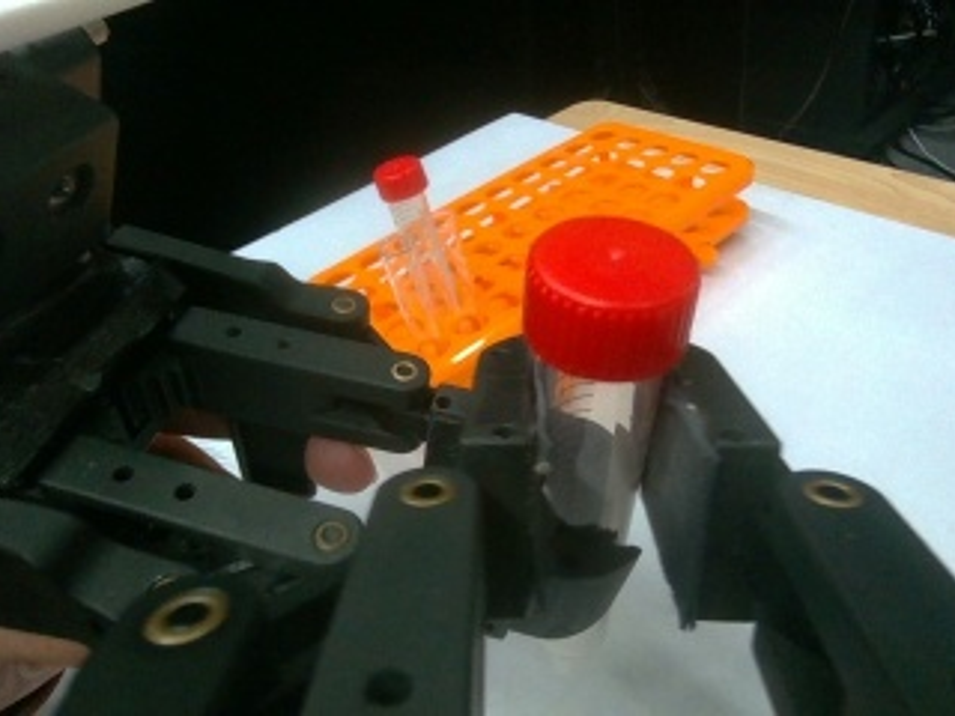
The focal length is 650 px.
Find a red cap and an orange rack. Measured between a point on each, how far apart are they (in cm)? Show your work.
Red cap: at (613, 269), depth ≈ 7.3 cm
Orange rack: at (631, 171), depth ≈ 38.4 cm
Offset across the image ≈ 11.3 cm
Depth offset = 38.4 - 7.3 = 31.1 cm
Straight-line distance = √(offset across the image² + depth offset²) = √(11.3² + 31.1²) = 33.1 cm
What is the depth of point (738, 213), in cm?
38.2
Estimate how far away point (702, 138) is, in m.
0.551
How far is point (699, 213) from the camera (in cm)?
35.3
